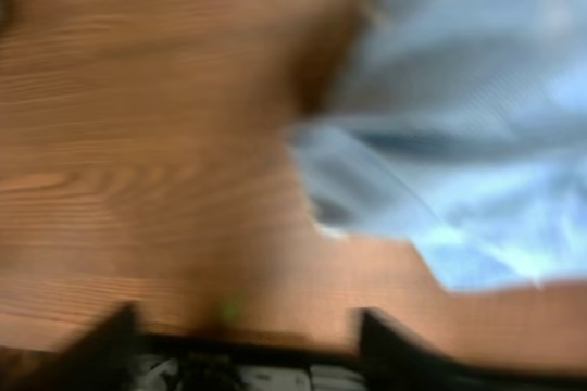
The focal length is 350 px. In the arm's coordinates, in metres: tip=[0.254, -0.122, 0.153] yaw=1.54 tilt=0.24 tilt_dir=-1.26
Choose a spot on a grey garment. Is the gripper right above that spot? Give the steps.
Grey garment: at (446, 153)
Going straight down, the gripper lands at: (306, 122)
Gap right in the image ~ 0.089 m
Gap up in the image ~ -0.011 m
Image right, in the arm's axes = (cos(yaw), sin(yaw)) = (cos(1.54), sin(1.54)) = (0.031, 1.000)
Image up, in the arm's axes = (-sin(yaw), cos(yaw)) = (-1.000, 0.031)
Move = gap right * image right + gap up * image up = 0.089 * (0.031, 1.000) + (-0.011) * (-1.000, 0.031) = (0.014, 0.089) m
Target = tip + move = (0.254, -0.122) + (0.014, 0.089) = (0.268, -0.033) m
Distance to move = sqrt(0.014**2 + 0.089**2) = 0.090 m
Lined up (within 0.02 m)? 0.090 >= 0.02, so no
